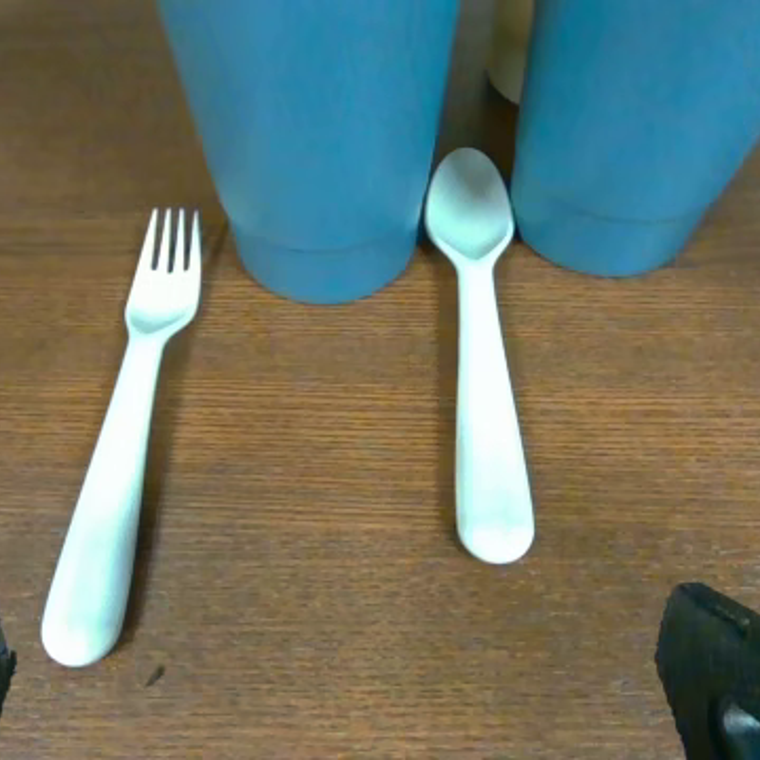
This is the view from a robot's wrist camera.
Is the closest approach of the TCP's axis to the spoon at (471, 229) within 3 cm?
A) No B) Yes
A)
